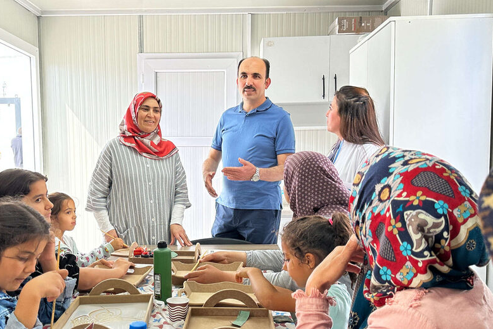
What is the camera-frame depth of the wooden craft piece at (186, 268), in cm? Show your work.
Edge pixels: (172, 263), (243, 265)
Real size across the view ≈ 29.6 cm
Size in pixels = √((243 - 172)² + (265 - 263)²) = 71 px
Focal length ≈ 510 px
Depth = focal length × real size / size in pixels = 510 × 29.6 / 71 = 212.6 cm
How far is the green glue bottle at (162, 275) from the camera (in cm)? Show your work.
Edge pixels: (162, 240), (162, 301)
Real size across the view ≈ 21.1 cm
Size in pixels = 301 - 240 = 61 px
Depth = focal length × real size / size in pixels = 510 × 21.1 / 61 = 176.4 cm
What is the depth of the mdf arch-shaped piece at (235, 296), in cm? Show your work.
Edge pixels: (203, 305), (259, 306)
Real size across the view ≈ 18.2 cm
Size in pixels = √((259 - 203)² + (306 - 305)²) = 56 px
Depth = focal length × real size / size in pixels = 510 × 18.2 / 56 = 165.8 cm
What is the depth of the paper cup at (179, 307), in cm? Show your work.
Edge pixels: (177, 296), (177, 322)
Real size across the view ≈ 8.0 cm
Size in pixels = 322 - 296 = 26 px
Depth = focal length × real size / size in pixels = 510 × 8.0 / 26 = 156.9 cm
